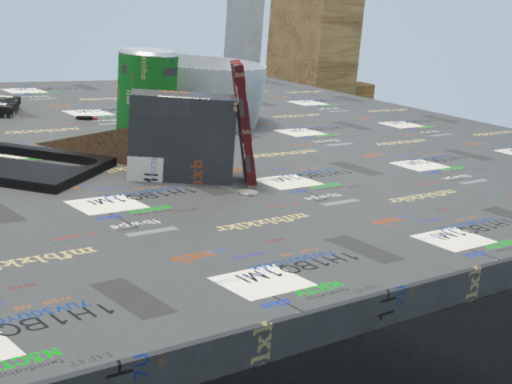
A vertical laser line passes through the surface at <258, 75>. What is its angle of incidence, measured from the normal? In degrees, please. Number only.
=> 89
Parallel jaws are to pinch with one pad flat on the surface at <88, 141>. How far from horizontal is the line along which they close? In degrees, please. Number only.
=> 0
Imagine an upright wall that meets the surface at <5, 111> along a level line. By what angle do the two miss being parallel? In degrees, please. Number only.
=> 1
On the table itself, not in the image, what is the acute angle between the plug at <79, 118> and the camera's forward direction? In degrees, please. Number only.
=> 77
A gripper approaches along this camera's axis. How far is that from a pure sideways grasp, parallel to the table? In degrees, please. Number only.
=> 14
